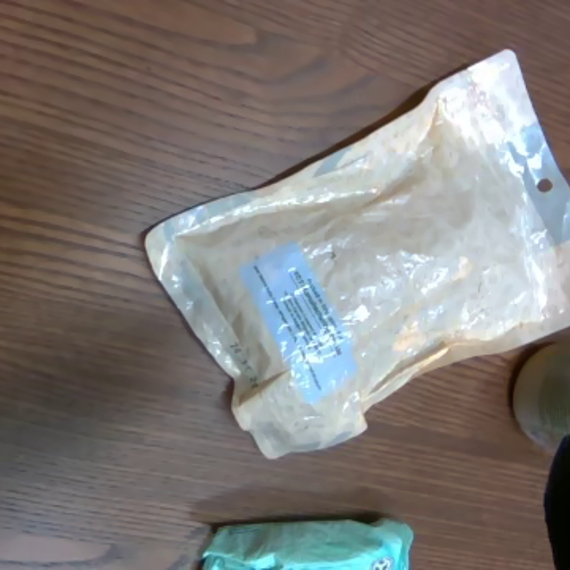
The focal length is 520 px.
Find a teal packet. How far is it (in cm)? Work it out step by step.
Position in the image: (336, 545)
Edge pixels: (209, 544), (409, 544)
Apparent size = 409 - 209 = 200 px
Actual size ≈ 11.2 cm
Distance from the camera = focal length · actual size / apparent size = 520 · 11.2 / 200 = 29.1 cm
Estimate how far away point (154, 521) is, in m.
0.28
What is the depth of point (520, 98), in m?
0.28
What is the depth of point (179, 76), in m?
0.27
